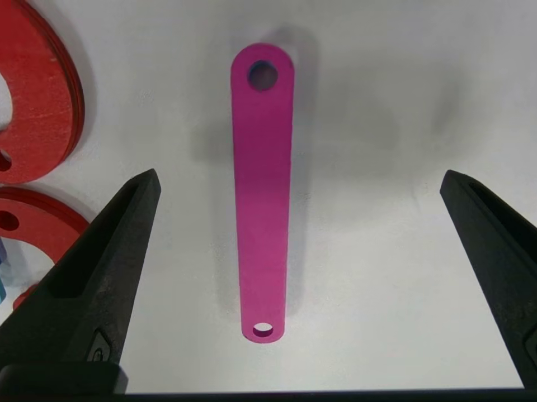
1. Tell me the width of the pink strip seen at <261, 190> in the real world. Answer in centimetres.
2.0
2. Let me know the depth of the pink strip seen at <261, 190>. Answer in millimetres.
131
